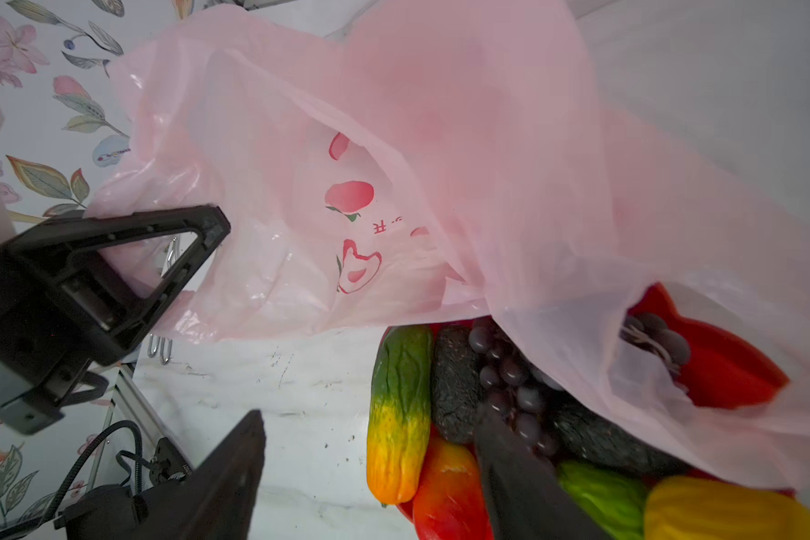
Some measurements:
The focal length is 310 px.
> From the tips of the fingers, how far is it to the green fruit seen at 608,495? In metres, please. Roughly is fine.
0.18 metres
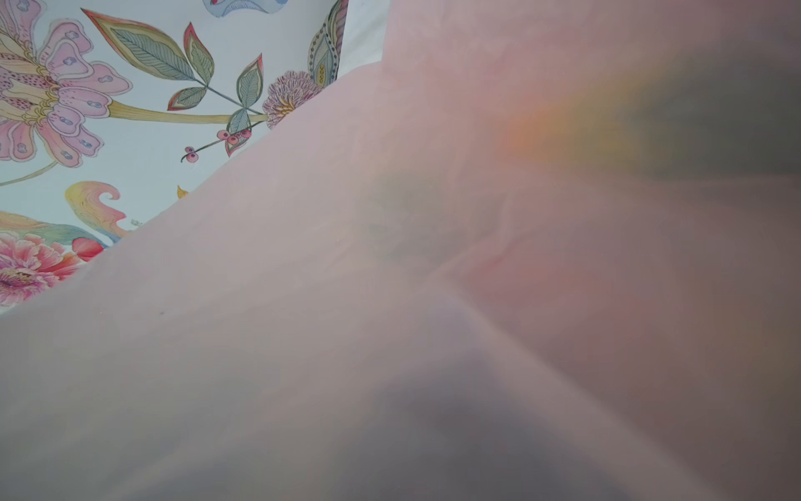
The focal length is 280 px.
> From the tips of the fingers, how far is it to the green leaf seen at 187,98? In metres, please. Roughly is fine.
0.39 metres
